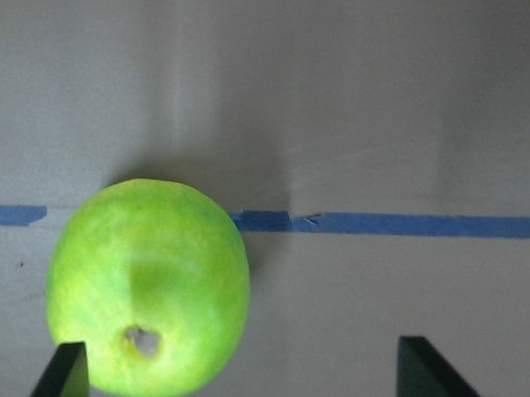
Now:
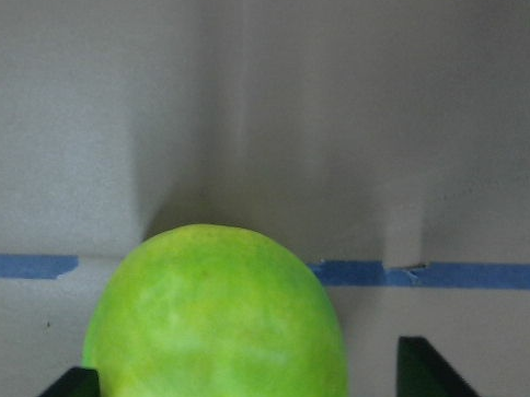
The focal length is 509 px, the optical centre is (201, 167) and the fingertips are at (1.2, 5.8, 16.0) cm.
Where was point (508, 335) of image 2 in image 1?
[386, 272]
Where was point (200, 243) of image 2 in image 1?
[139, 188]
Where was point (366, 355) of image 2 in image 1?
[278, 288]
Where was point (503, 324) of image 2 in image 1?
[382, 263]
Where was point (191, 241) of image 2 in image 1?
[132, 187]
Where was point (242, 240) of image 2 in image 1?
[172, 188]
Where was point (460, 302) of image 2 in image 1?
[349, 244]
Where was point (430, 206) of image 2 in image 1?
[325, 167]
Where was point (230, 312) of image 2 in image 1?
[155, 233]
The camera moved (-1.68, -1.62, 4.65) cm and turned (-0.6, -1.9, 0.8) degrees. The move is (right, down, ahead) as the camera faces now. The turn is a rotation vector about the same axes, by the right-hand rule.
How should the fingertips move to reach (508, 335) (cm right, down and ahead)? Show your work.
Match in image 1: (386, 272)
Lens distortion: small
Without the rotation = (386, 272) rotated by (0.6, 1.9, -0.8) degrees = (406, 265)
Parallax in x = 406 - 508 = -102 px
Pixels from centre = 406 - 201 = 205 px
Depth = (focal length * move right - pixels from centre * move ahead) / parallax = (509 * (-1.68) - 205 * 4.65) / (-102) = (-855.12 - 953.25) / (-102) = -1808.37 / (-102) = 17.7 cm
Right of the camera = (x - centre x) * depth / focal length = (508 - 201) * 17.7 / 509 = 10.7 cm
Down from the camera = (y - centre y) * depth / focal length = (335 - 167) * 17.7 / 509 = 5.8 cm
Offset = (right, down, depth) - fingertips = (10.7, 5.8, 17.7) - (1.2, 5.8, 16.0) = (9.5, 0.0, 1.7) cm
Between the fingers? no
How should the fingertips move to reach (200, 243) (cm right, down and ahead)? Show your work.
Match in image 1: (139, 188)
Lens distortion: small
Without the rotation = (139, 188) rotated by (0.6, 1.9, -0.8) degrees = (156, 183)
Parallax in y = 183 - 243 = -60 px
Pixels from centre = 183 - 167 = 16 px
Depth = (focal length * move down - pixels from centre * move ahead) / parallax = (509 * (-1.62) - 16 * 4.65) / (-60) = (-824.58 - 74.4) / (-60) = -898.98 / (-60) = 15.0 cm
Right of the camera = (x - centre x) * depth / focal length = (200 - 201) * 15.0 / 509 = 0.0 cm
Down from the camera = (y - centre y) * depth / focal length = (243 - 167) * 15.0 / 509 = 2.2 cm
Offset = (right, down, depth) - fingertips = (0.0, 2.2, 15.0) - (1.2, 5.8, 16.0) = (-1.2, -3.6, -1.0) cm
Between the fingers? no
